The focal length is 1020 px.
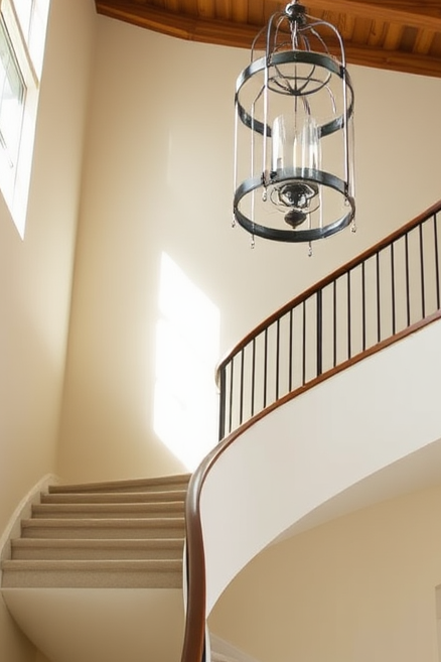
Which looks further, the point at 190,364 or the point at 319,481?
the point at 190,364

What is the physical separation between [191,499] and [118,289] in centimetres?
358

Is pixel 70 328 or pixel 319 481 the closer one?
pixel 319 481

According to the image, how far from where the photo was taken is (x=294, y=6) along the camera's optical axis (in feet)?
15.0

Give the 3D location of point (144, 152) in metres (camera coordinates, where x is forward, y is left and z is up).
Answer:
(9.13, 0.67, 1.58)

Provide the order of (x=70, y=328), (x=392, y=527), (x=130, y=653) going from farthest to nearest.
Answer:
1. (x=70, y=328)
2. (x=392, y=527)
3. (x=130, y=653)

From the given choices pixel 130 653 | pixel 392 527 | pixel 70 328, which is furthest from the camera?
pixel 70 328

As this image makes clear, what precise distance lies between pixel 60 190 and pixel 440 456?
3744 millimetres

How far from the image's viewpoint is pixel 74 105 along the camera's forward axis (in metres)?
8.65

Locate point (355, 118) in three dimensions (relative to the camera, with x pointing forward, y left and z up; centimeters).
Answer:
(930, -124, 194)

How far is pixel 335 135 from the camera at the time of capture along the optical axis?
29.7 ft

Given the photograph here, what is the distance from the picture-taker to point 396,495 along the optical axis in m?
7.21

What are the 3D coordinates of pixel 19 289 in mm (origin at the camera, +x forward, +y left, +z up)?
(6904, 1340, 273)

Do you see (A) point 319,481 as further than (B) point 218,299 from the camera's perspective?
No

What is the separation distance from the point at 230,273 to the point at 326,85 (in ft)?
13.1

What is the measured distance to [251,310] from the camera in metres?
8.58

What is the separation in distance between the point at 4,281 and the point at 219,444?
1.75m

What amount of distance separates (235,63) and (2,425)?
15.0ft

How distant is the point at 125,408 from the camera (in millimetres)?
8293

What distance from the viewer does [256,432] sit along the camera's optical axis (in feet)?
20.2

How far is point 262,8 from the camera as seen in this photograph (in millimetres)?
9453

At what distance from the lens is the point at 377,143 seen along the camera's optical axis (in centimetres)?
918

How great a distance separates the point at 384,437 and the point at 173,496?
5.24ft
